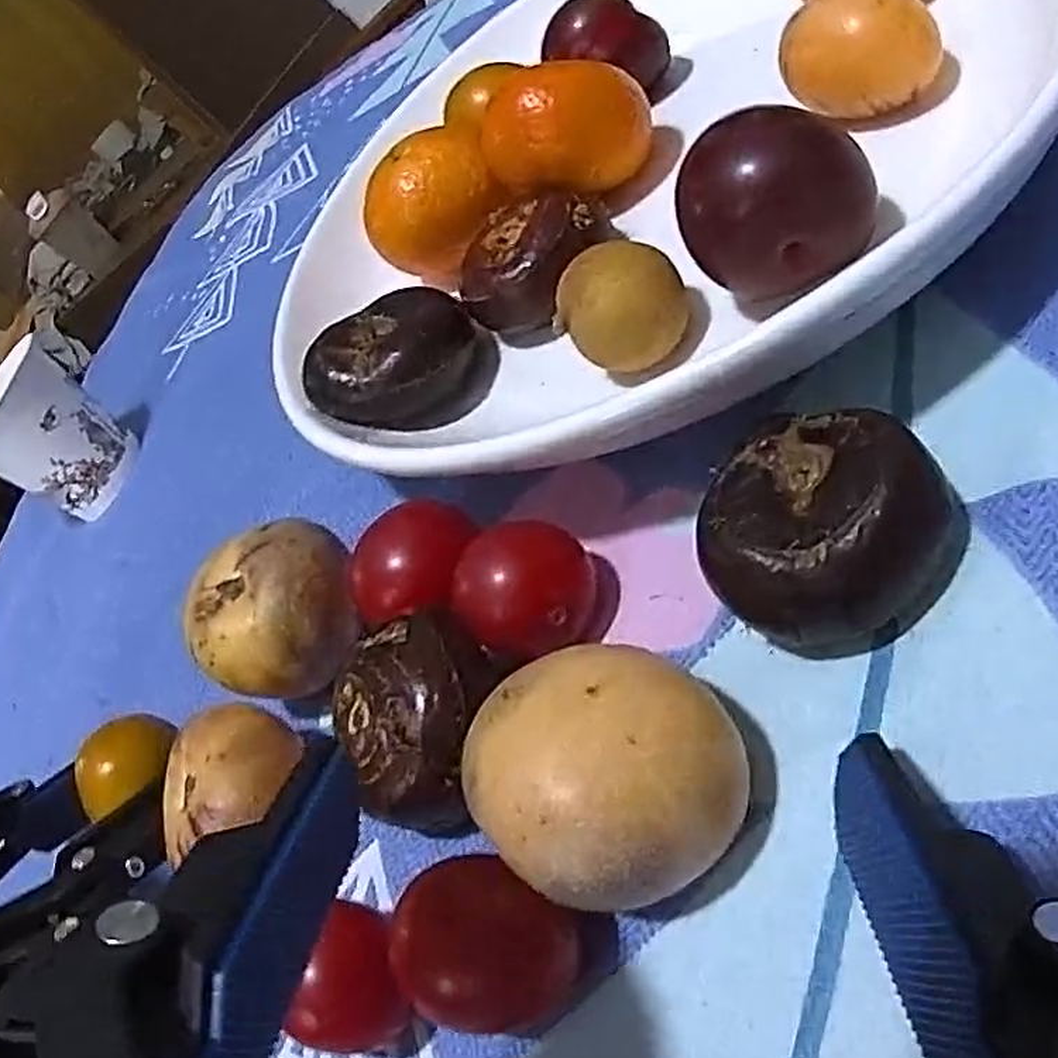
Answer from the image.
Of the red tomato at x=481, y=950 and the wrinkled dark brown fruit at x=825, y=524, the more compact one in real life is the red tomato.
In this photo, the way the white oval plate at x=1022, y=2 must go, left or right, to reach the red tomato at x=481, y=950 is left.
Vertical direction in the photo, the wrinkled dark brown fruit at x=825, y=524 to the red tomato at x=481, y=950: down.
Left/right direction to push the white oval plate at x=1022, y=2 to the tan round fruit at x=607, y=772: left.
